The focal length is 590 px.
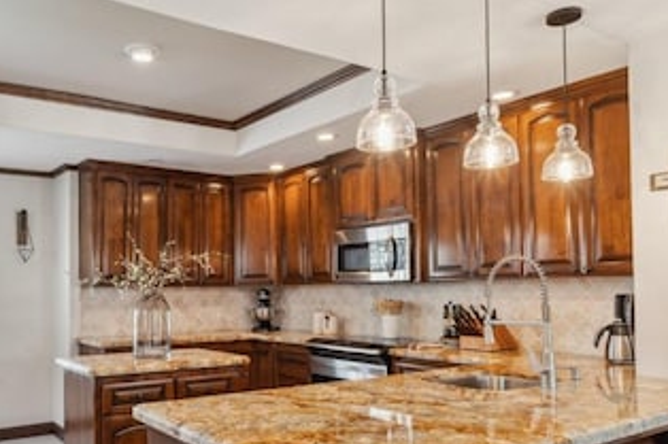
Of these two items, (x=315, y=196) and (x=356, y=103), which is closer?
(x=356, y=103)

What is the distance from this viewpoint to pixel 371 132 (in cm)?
202

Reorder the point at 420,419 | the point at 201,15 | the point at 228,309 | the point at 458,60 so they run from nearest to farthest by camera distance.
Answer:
the point at 420,419 → the point at 201,15 → the point at 458,60 → the point at 228,309

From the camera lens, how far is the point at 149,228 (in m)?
4.97

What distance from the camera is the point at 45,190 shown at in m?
5.24

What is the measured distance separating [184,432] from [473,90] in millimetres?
2698

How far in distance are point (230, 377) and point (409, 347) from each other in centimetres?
131

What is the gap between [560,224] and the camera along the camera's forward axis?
3582 mm

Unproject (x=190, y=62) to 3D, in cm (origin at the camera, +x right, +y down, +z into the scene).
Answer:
(-91, -97, 362)

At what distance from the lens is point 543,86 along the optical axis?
3611mm

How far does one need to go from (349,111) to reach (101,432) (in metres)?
2.49

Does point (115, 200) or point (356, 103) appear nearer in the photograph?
point (356, 103)

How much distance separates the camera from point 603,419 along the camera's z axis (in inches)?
73.9

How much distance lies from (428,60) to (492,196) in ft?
3.80

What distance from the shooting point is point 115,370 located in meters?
3.01

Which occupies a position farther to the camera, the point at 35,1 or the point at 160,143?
the point at 160,143

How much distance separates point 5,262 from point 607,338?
15.5 feet

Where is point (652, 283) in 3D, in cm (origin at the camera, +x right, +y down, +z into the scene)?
(133, 29, 280)

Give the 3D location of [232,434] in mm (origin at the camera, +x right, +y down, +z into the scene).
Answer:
(-276, 570, 1497)

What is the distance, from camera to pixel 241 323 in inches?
230

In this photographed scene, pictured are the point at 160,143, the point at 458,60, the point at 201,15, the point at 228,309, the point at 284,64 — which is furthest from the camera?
the point at 228,309

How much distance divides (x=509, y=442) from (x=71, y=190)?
4.39 meters

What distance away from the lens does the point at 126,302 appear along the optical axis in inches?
199
